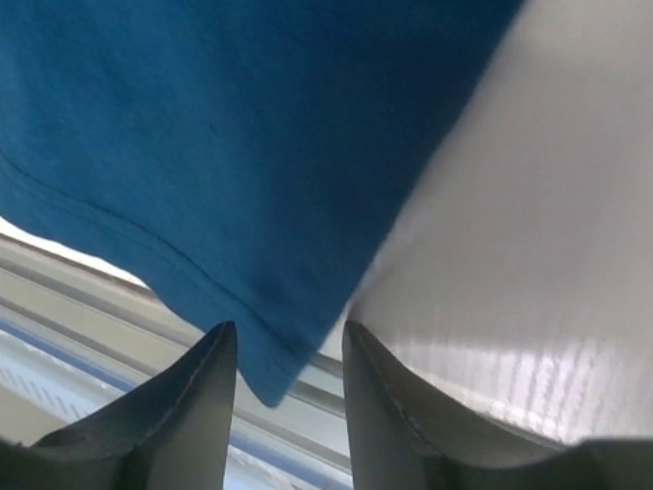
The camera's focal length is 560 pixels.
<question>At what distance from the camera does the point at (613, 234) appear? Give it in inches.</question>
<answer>4.0</answer>
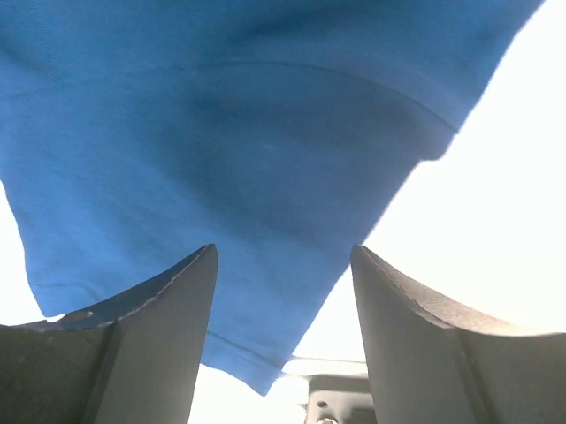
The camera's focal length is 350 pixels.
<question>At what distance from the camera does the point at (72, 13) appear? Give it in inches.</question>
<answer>5.2</answer>
